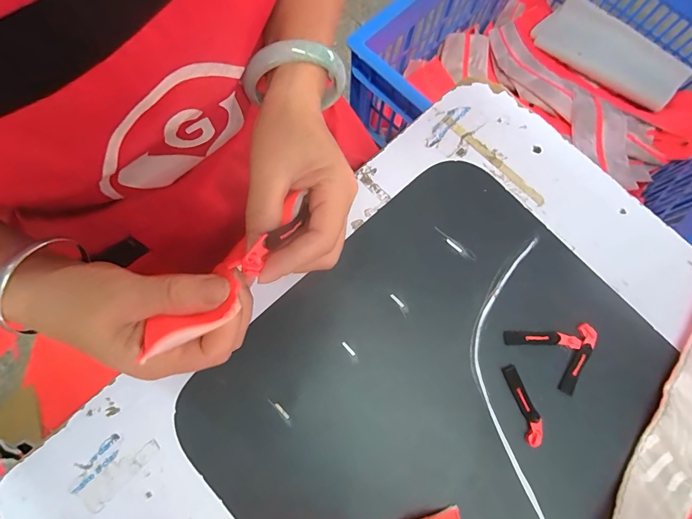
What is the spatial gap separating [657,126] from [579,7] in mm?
373

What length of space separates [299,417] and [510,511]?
0.633ft

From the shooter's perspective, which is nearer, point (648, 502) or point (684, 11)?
point (648, 502)

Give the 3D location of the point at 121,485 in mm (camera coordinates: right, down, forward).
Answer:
(-182, 184, 300)

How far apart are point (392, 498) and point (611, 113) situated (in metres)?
0.994

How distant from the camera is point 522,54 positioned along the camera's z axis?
983 mm

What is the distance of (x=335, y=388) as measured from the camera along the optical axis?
1.069ft

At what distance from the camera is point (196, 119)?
0.238 metres

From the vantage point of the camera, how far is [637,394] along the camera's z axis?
13.11 inches

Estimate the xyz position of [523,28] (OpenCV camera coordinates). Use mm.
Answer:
(481, -627, 1001)

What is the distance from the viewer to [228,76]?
9.16 inches

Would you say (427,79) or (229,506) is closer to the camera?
(229,506)

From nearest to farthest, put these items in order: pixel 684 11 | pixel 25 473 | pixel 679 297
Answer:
pixel 25 473 < pixel 679 297 < pixel 684 11

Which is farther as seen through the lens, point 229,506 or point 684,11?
point 684,11

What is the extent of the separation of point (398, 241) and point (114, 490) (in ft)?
1.047

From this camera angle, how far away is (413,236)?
1.178 ft

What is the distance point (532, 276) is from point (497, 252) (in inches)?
1.55

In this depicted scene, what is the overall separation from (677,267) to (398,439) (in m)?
0.314

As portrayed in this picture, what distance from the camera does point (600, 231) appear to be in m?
0.361

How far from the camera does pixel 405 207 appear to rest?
1.181 feet

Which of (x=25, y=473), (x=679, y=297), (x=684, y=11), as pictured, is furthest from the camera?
(x=684, y=11)

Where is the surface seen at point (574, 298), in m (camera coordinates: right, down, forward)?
(0.218, 0.037, 0.351)

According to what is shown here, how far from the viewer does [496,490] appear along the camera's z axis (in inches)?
12.29
